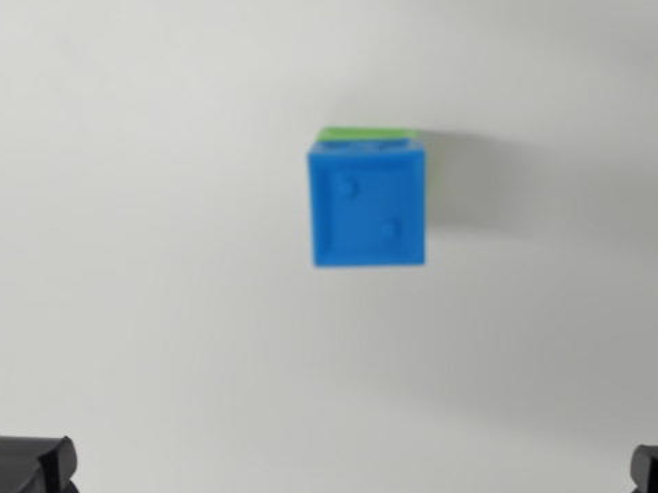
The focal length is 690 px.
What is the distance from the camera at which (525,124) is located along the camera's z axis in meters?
0.405

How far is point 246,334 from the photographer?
450 mm

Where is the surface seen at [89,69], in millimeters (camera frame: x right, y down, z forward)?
(-137, -101, 416)

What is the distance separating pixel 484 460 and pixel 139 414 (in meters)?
0.233

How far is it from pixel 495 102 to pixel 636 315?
161 mm

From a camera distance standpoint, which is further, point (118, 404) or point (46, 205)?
point (118, 404)

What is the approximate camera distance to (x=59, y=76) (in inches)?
16.46

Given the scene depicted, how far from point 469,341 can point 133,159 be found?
0.770 ft

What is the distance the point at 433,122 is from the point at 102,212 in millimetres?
208

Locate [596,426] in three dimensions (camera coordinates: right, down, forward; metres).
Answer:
(0.177, 0.119, 0.449)

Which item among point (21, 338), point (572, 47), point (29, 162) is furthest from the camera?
point (21, 338)

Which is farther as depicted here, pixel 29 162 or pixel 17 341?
pixel 17 341

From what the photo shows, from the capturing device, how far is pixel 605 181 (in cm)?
40.9

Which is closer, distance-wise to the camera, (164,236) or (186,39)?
(186,39)

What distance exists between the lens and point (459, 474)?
1.523 ft

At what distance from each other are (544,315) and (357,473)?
0.166 m

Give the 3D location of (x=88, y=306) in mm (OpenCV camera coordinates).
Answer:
(-152, 39, 452)

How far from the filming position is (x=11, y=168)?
0.434 metres

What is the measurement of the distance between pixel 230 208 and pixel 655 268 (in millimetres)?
264

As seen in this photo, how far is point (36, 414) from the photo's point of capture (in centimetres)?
47.4

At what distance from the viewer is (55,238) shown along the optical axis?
0.442 metres

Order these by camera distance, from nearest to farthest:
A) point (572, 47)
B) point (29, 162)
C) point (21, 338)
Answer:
point (572, 47)
point (29, 162)
point (21, 338)

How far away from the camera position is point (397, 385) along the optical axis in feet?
1.481
